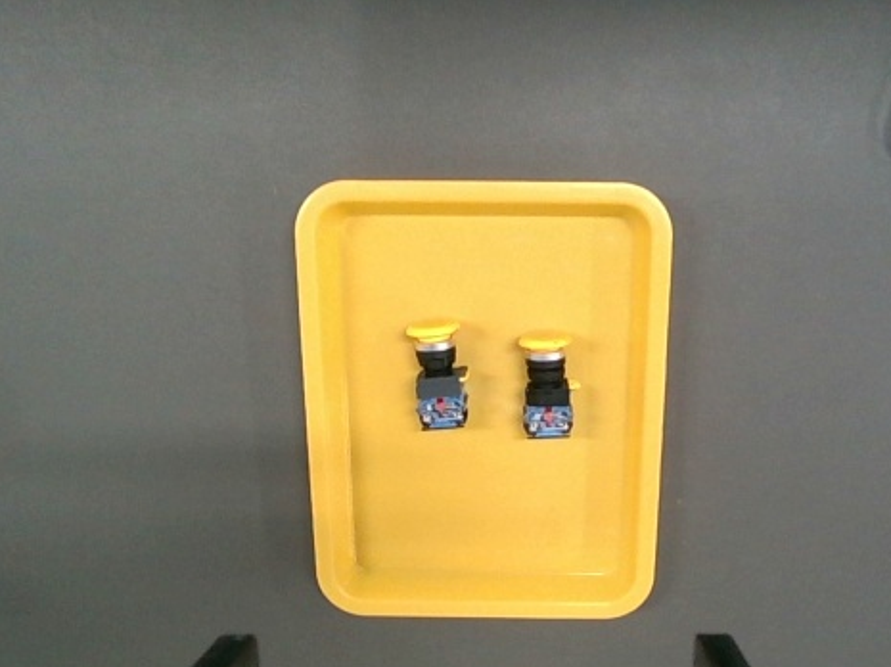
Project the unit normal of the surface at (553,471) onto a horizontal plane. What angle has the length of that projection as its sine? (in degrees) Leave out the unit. 0
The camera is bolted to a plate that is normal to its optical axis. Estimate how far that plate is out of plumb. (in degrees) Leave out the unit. 80
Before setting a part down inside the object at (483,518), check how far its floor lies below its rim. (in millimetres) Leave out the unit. 29
